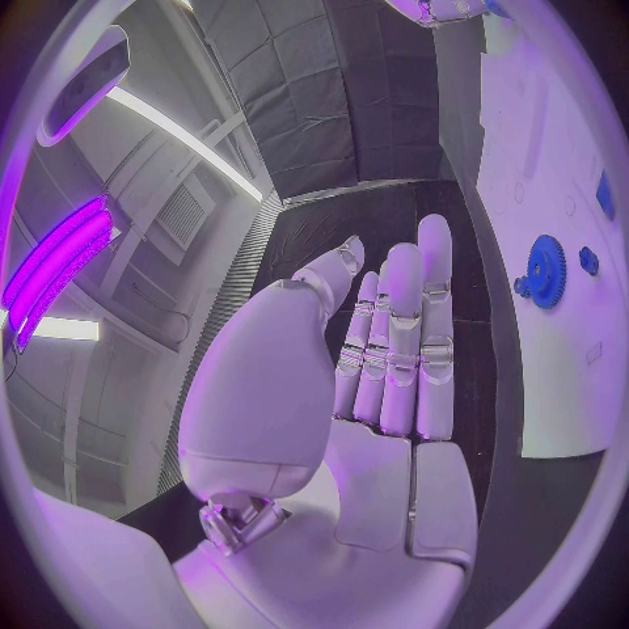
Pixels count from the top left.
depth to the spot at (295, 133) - 3.3 feet
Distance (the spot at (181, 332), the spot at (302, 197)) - 4.6 feet
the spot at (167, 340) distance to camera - 3.9 feet
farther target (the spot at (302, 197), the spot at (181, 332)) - The spot at (302, 197)
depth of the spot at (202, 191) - 4.9 feet
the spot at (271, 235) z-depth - 4.4 feet
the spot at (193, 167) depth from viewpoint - 3.9 feet
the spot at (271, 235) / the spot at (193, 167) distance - 3.3 feet
